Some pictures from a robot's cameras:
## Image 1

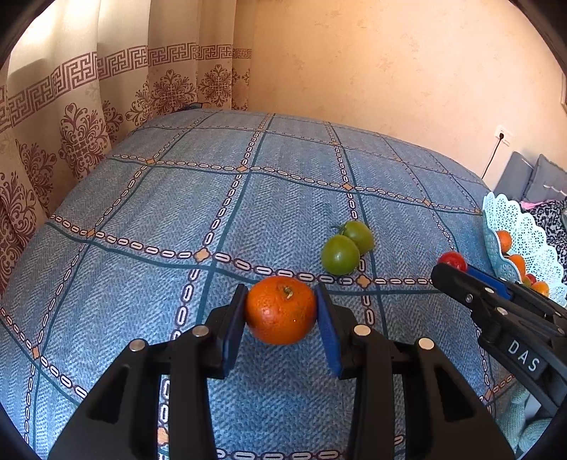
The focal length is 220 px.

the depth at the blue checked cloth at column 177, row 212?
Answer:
18.6 cm.
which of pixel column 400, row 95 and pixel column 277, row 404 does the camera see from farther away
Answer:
Pixel column 400, row 95.
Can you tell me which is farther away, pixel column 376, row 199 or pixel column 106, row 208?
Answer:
Pixel column 376, row 199.
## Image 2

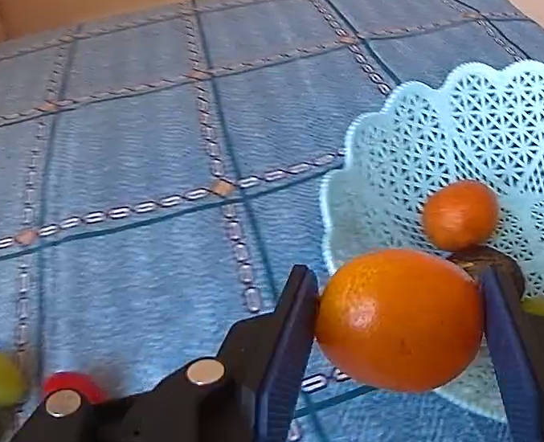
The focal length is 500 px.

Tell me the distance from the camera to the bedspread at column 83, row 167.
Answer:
31.1 cm.
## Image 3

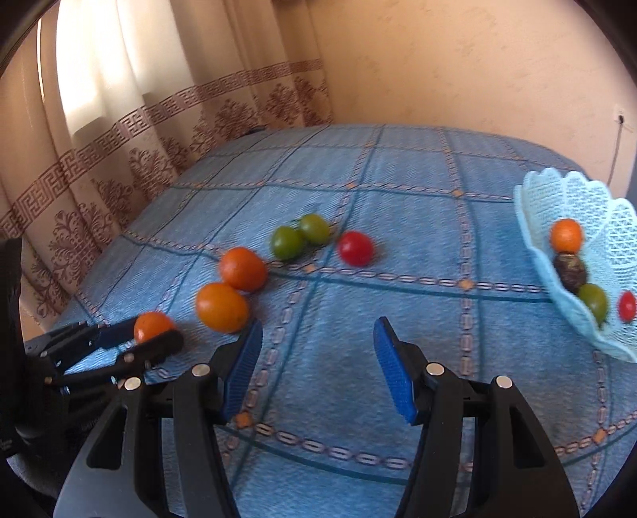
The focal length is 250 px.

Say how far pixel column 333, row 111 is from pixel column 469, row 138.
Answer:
83.6 cm.
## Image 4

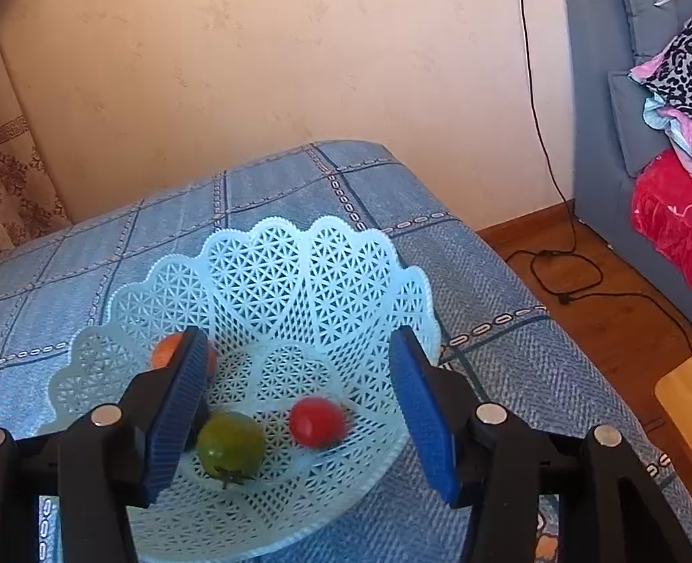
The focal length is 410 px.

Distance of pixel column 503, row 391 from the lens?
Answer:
20.1 cm.
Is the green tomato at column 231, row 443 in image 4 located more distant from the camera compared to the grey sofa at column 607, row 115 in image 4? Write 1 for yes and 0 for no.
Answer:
0
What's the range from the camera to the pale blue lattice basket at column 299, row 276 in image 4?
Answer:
26.2 cm.
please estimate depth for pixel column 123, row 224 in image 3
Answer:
40.4 cm.
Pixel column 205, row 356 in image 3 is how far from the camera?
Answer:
16.1 cm.
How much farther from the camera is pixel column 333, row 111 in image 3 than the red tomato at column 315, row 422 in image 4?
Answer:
82.0 cm.
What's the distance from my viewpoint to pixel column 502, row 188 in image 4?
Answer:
134.1 cm.
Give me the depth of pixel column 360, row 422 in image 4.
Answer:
19.2 cm.
